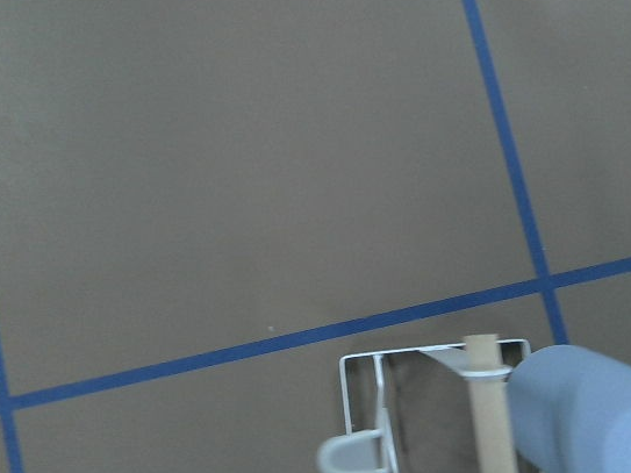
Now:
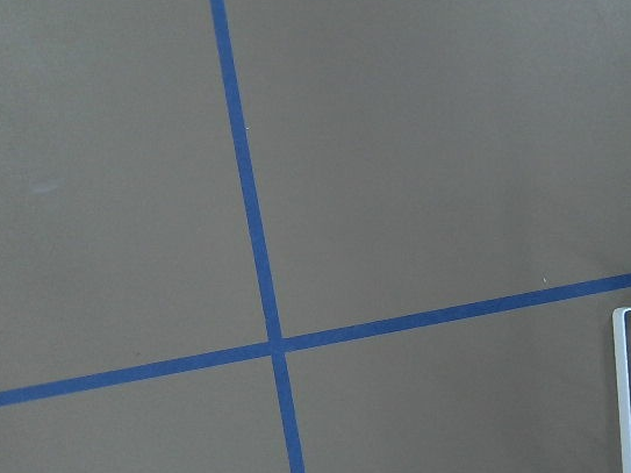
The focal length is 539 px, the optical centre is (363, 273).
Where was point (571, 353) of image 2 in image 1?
[300, 404]
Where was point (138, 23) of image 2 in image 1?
out of view
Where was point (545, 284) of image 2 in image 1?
[272, 333]
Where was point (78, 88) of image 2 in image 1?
out of view
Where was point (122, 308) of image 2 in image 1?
out of view
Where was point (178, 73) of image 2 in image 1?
out of view
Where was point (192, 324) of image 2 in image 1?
out of view
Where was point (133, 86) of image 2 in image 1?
out of view
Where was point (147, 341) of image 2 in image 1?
out of view
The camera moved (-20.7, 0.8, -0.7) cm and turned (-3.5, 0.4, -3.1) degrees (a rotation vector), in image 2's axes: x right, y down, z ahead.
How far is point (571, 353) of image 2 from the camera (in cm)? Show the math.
In image 1: (300, 404)
Lens distortion: small
Without the rotation = (300, 404) rotated by (3.5, -0.4, 3.1) degrees = (291, 366)
Disparity in x = 291 − 571 = -280 px
Pixels from centre = 291 − 363 = -72 px
Depth = (focal length × move right − pixels from centre × move ahead) ÷ disparity = (539 × (-20.7) − (-72) × (-0.7)) ÷ (-280) = (-11157.3 − 50.4) ÷ (-280) = -11207.7 ÷ (-280) = 40.0 cm
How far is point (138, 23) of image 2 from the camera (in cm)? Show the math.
In image 1: out of view, so can't triangulate
Depth ≈ 40.1 cm
